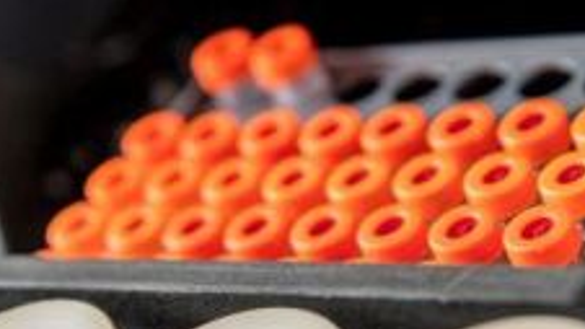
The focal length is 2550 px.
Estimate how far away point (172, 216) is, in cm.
47.6
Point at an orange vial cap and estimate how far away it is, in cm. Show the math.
Position in the image: (542, 237)
Edge pixels: (506, 239), (581, 237)
Apparent size = √((581 − 506)² + (239 − 237)²) = 75 px
True size ≈ 1.2 cm
Depth = focal length × true size ÷ apparent size = 2550 × 1.2 ÷ 75 = 40.8 cm
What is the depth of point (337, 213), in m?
0.443
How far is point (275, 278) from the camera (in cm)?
39.2
